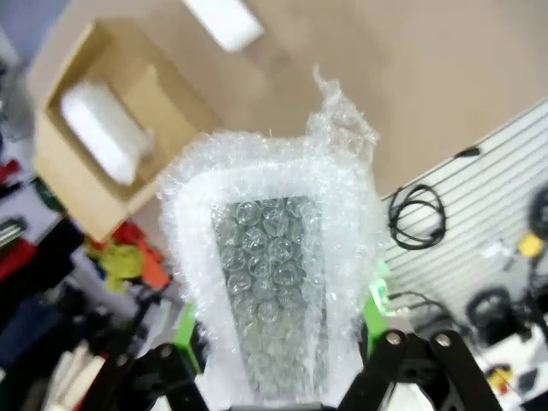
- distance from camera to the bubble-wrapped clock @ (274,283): 0.11 metres
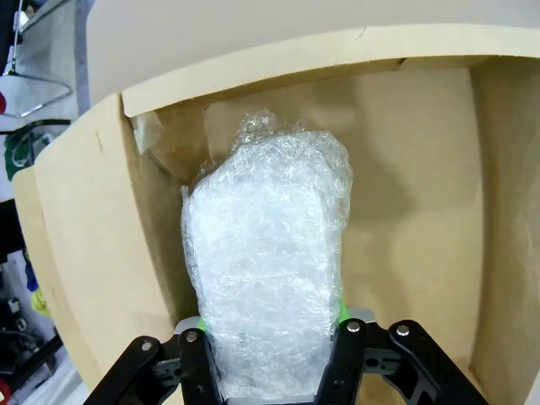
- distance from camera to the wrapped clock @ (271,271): 0.10 metres
